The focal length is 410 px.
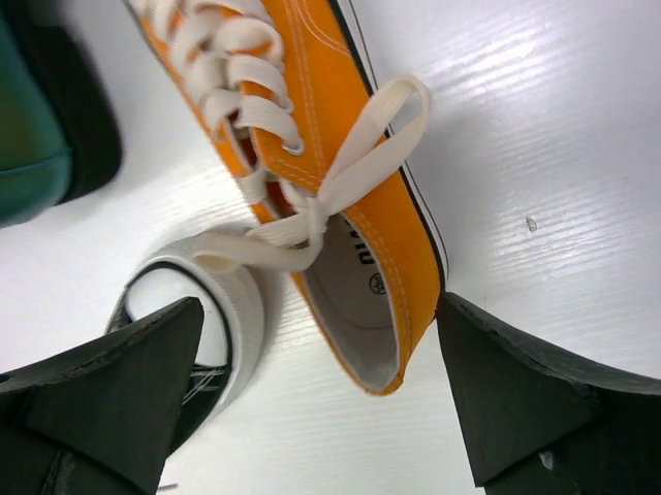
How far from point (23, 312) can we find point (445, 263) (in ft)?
1.033

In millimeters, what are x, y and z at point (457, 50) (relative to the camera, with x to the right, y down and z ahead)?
(56, -90, 181)

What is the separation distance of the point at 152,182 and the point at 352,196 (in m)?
0.149

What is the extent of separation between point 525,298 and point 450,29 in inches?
5.24

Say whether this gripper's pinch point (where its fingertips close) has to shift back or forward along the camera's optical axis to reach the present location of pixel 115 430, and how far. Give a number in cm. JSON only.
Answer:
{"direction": "back", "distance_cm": 6.0}

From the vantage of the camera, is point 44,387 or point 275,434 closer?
point 44,387

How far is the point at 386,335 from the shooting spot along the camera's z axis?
0.188 metres

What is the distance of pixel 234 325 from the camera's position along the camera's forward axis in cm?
21.5

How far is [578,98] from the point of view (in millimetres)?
174

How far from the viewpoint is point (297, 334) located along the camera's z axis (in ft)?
0.815

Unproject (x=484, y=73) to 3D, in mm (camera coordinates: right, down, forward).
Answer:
(68, -79, 181)

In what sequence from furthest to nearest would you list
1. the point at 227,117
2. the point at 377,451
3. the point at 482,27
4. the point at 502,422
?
1. the point at 377,451
2. the point at 482,27
3. the point at 227,117
4. the point at 502,422

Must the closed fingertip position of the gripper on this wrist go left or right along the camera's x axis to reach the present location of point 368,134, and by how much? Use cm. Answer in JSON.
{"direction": "right", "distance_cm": 1.9}

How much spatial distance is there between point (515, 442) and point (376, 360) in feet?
0.292

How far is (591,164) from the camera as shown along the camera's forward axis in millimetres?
180

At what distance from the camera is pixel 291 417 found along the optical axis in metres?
0.269

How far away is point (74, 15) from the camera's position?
0.224 m

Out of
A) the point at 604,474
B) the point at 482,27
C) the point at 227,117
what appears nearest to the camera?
the point at 604,474

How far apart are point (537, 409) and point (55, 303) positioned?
0.329 metres

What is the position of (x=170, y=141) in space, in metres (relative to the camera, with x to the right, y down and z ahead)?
(-0.092, -0.062, 0.232)

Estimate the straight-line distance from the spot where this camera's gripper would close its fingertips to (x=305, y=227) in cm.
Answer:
2.8

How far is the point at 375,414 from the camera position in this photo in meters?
0.251

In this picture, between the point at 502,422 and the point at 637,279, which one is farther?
the point at 637,279

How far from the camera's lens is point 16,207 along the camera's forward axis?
196mm

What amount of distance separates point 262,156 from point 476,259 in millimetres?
123

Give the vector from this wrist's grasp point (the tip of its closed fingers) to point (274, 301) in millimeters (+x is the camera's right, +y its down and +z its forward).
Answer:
(-30, 11, 97)

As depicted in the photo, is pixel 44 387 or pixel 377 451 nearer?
pixel 44 387
